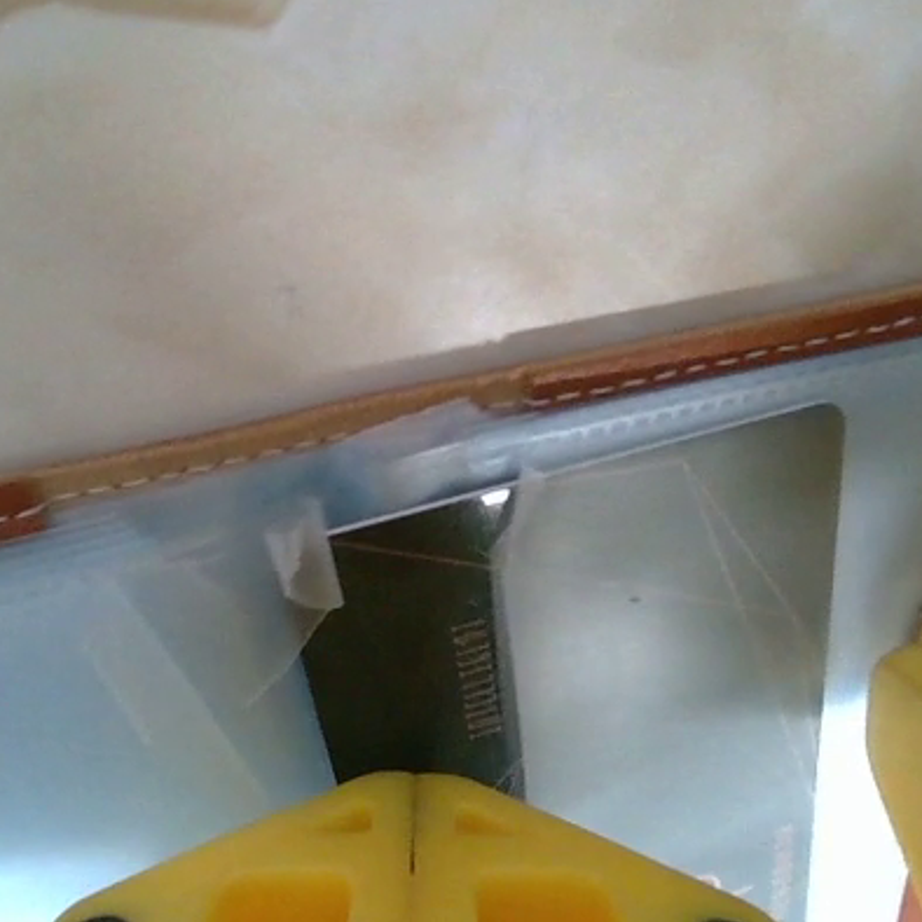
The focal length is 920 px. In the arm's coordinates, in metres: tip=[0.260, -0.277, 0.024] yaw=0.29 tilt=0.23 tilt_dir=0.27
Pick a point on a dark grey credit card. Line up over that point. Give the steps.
Dark grey credit card: pixel (408, 663)
Where the gripper would land: (398, 772)
Gap right in the picture ≈ 0.001 m
Gap up in the picture ≈ 0.016 m
Picture right, in the arm's axes = (cos(yaw), sin(yaw)) = (cos(0.29), sin(0.29)) = (0.958, 0.286)
Picture up, in the arm's axes = (-sin(yaw), cos(yaw)) = (-0.286, 0.958)
Move = gap right × picture right + gap up × picture up = 0.001 × (0.958, 0.286) + 0.016 × (-0.286, 0.958) = (-0.004, 0.016) m
New position = tip + move = (0.260, -0.277) + (-0.004, 0.016) = (0.256, -0.261) m
Distance to move = √((-0.004)² + 0.016²) = 0.016 m
Lined up before the move (within 0.02 m)? 0.016 < 0.02, so yes
